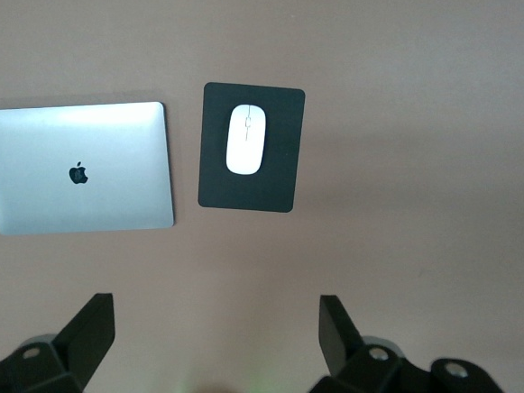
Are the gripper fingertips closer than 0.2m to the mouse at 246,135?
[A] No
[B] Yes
A
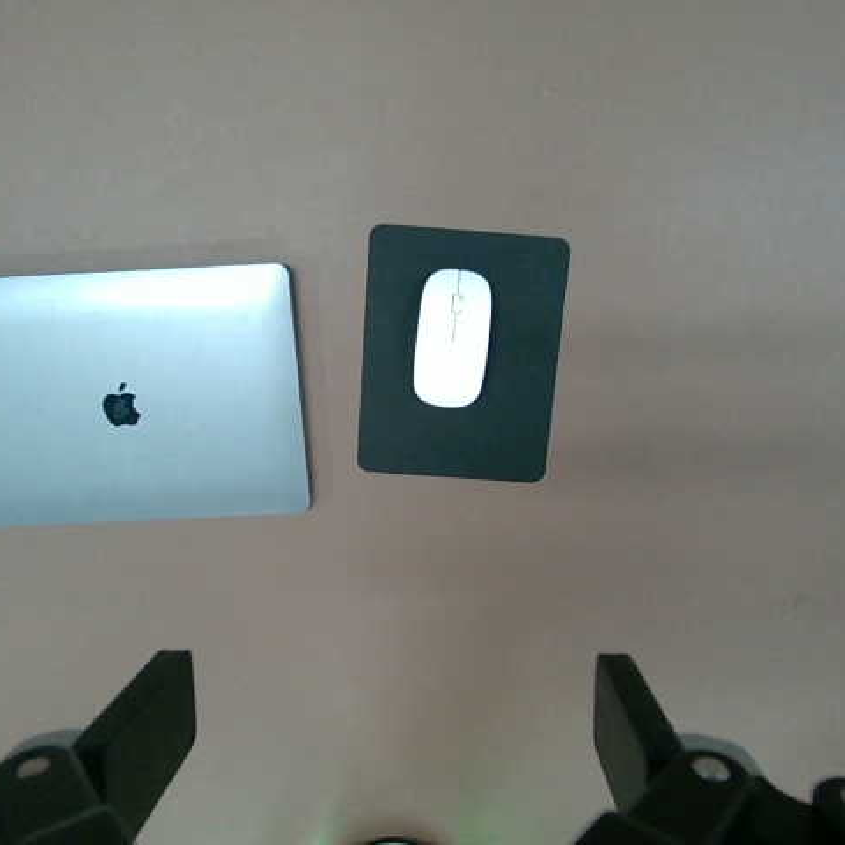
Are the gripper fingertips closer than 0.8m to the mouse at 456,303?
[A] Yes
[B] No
A
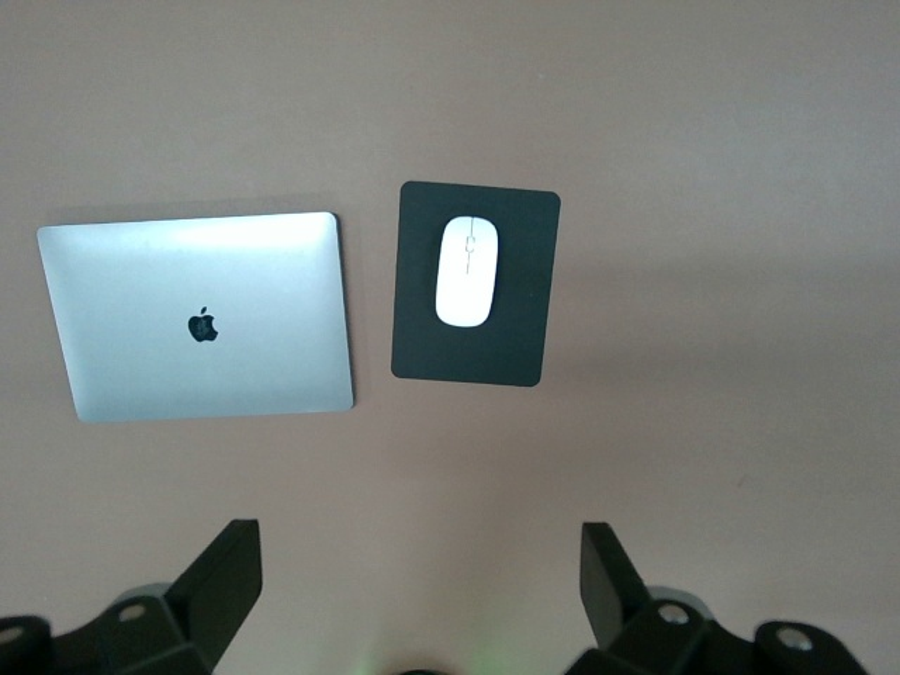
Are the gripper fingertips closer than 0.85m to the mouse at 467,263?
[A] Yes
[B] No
A
